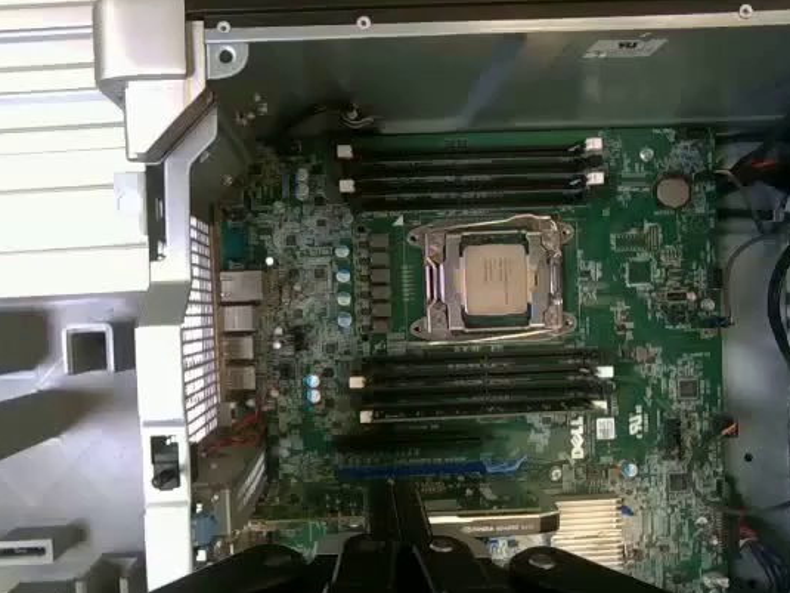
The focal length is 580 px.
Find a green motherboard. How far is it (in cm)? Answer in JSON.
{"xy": [542, 408], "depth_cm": 35.4}
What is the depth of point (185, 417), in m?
0.21
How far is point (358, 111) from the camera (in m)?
0.32
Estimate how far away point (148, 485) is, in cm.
20.9
